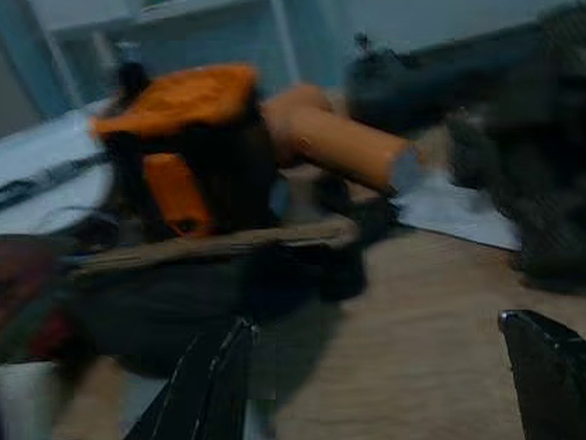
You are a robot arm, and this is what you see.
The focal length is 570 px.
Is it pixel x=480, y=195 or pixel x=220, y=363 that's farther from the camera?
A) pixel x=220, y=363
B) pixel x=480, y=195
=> B) pixel x=480, y=195
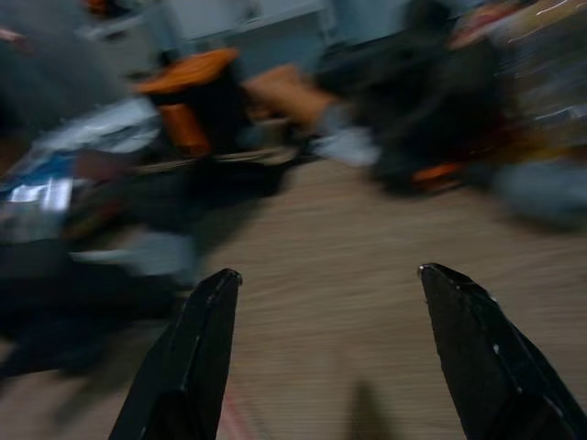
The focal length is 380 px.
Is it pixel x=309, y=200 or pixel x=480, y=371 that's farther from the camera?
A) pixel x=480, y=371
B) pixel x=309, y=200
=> B) pixel x=309, y=200
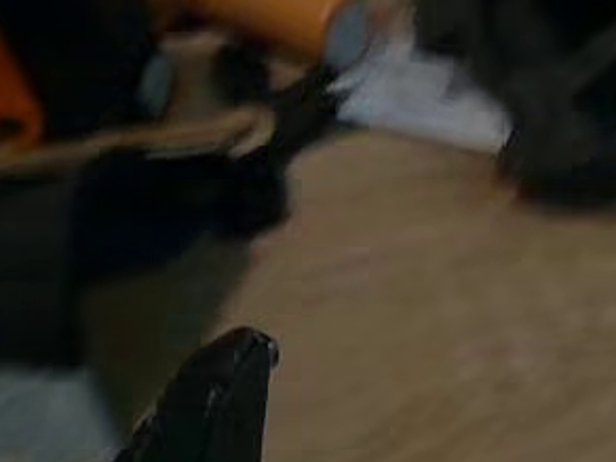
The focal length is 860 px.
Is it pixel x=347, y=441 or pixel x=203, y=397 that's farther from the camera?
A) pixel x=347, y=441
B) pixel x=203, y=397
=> A) pixel x=347, y=441
